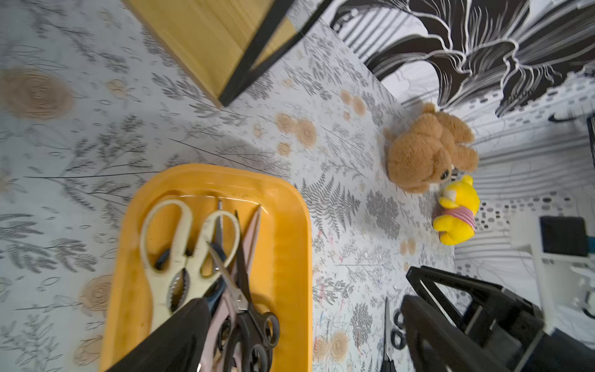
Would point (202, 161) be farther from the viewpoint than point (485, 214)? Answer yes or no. no
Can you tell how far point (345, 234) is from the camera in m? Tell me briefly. Point (345, 234) sits 0.362 meters from the camera.
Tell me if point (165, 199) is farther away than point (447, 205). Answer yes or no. no
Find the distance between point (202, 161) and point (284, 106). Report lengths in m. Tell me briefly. Point (284, 106) lies at a distance from point (202, 161) of about 0.147 meters.
